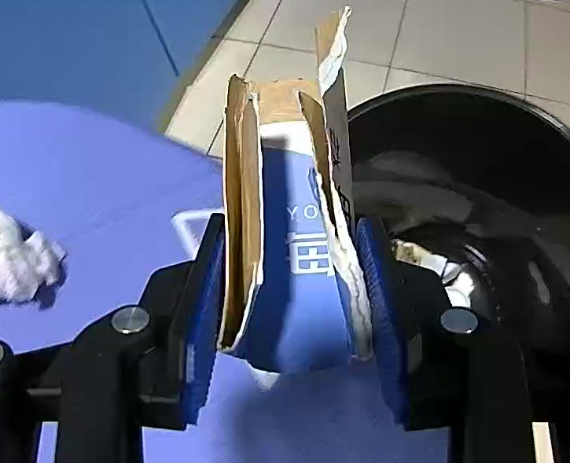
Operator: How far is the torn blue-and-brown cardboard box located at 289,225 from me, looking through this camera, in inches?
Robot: 4.2 inches.
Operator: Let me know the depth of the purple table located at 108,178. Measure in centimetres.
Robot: 23.1 centimetres.
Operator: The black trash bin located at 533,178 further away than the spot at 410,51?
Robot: Nope.
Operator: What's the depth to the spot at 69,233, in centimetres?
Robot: 22.2 centimetres.
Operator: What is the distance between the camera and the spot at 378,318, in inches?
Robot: 3.6 inches.
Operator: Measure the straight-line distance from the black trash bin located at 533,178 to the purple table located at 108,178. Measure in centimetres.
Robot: 29.3 centimetres.
